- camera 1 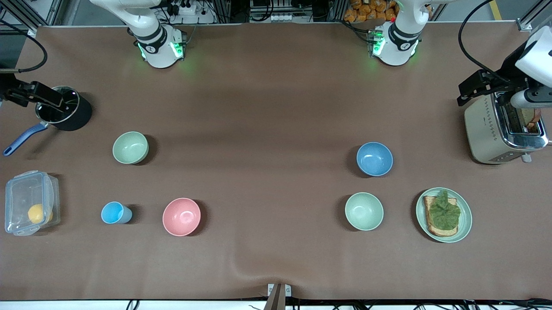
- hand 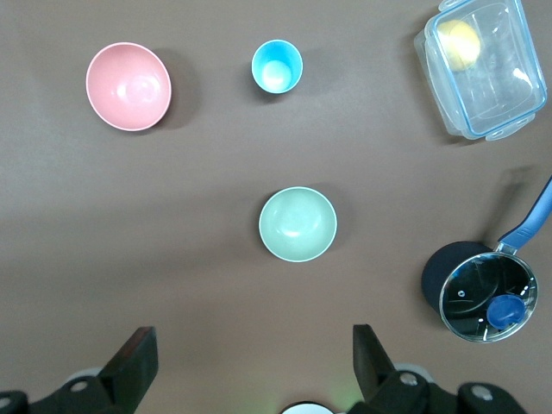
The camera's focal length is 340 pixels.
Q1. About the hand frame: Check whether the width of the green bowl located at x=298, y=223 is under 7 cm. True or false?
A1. False.

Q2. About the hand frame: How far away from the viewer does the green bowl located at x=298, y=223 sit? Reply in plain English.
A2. Roughly 62.9 cm.

